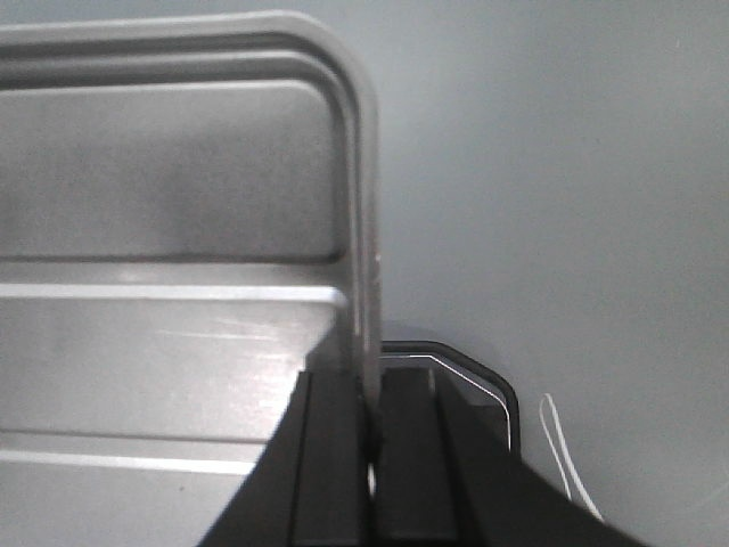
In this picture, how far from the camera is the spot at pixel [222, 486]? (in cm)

15.8

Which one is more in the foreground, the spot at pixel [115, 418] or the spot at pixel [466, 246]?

spot at pixel [115, 418]

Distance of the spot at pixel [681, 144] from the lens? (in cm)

93.0

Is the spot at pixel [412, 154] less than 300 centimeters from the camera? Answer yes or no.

yes

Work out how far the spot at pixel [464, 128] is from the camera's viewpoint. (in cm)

101.2

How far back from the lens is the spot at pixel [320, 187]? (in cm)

13.3

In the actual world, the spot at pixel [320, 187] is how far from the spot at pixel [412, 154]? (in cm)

91.6

